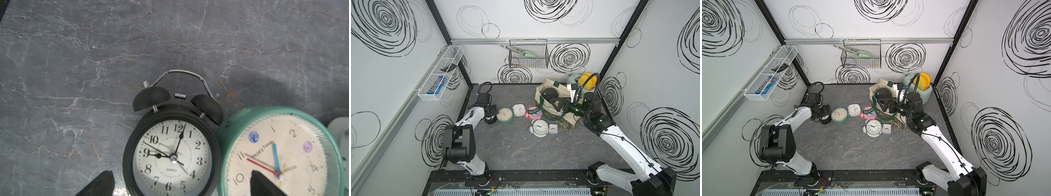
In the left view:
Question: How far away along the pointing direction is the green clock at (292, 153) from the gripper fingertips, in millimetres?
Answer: 44

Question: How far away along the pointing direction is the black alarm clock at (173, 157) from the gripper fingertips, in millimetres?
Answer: 30

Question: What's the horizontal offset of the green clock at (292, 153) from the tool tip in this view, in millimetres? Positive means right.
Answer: 110

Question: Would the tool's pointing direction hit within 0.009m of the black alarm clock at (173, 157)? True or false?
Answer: false

